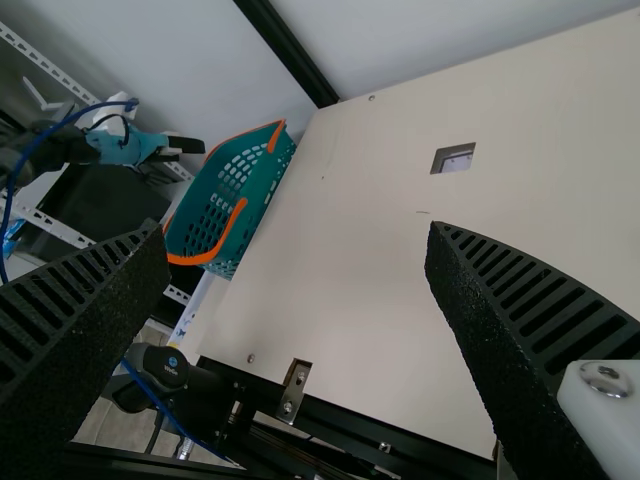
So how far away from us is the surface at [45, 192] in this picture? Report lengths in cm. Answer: I'd say 110.4 cm.
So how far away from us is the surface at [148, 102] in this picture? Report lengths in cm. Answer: I'd say 127.0 cm.
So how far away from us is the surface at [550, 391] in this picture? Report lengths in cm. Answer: I'd say 6.2 cm.
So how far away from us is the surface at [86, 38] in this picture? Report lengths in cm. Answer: I'd say 110.3 cm.
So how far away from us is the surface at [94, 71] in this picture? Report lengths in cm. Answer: I'd say 123.2 cm.
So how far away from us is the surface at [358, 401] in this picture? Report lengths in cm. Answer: I'd say 46.6 cm.
